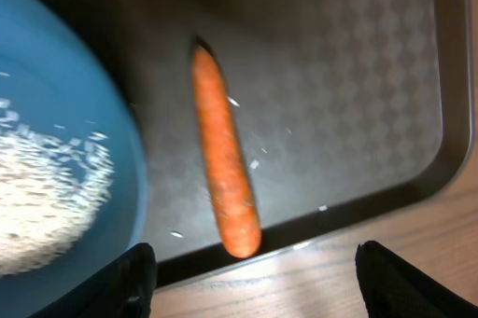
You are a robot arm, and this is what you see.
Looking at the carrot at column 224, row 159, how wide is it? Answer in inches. 0.9 in
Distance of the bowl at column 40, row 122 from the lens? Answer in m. 0.178 m
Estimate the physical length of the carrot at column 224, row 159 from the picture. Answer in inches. 5.6 in
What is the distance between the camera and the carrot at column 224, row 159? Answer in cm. 18.1 cm
